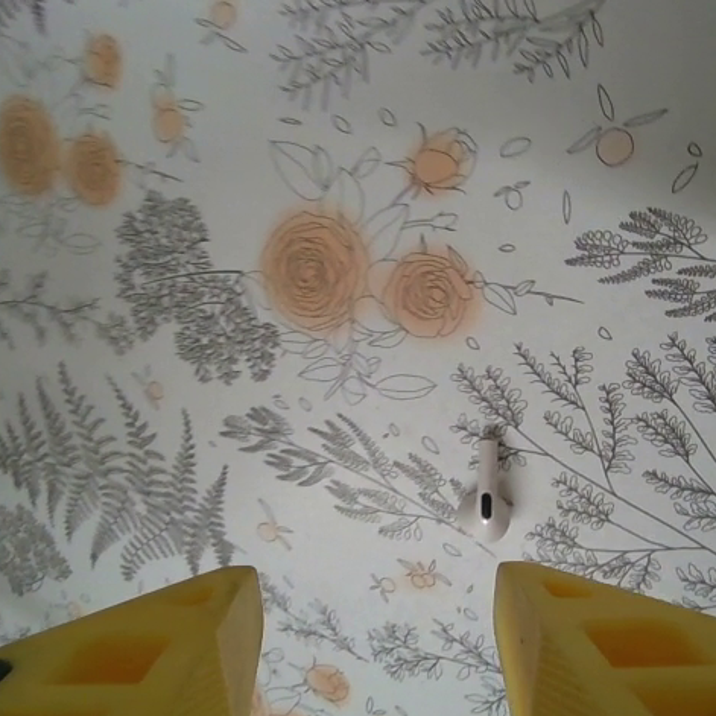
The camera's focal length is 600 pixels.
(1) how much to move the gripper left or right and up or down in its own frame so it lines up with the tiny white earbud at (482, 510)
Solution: right 3.2 cm, then down 4.1 cm
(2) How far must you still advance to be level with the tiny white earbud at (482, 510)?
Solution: around 7.1 cm
